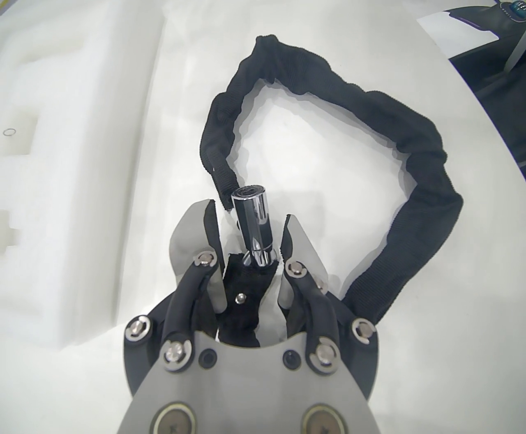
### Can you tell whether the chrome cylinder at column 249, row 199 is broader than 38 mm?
No.

